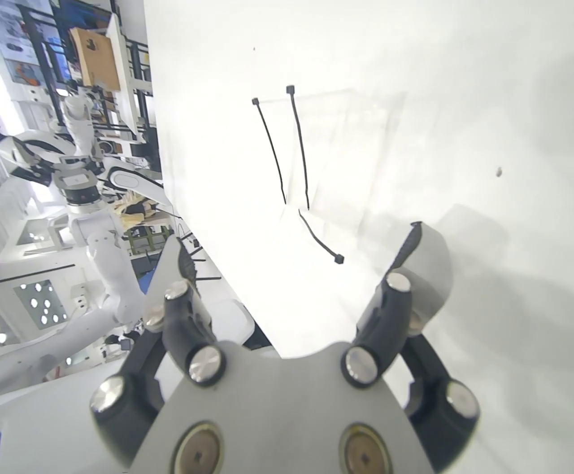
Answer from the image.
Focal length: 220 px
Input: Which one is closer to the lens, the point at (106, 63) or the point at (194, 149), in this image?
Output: the point at (194, 149)
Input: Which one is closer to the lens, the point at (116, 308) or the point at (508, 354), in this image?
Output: the point at (508, 354)
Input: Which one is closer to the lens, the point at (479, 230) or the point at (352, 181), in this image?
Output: the point at (479, 230)
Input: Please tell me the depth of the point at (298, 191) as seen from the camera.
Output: approximately 20.2 cm
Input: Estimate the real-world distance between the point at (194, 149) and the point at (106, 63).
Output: approximately 156.2 cm
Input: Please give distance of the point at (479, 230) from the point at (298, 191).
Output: approximately 13.7 cm
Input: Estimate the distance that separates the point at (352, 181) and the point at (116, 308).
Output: approximately 80.1 cm
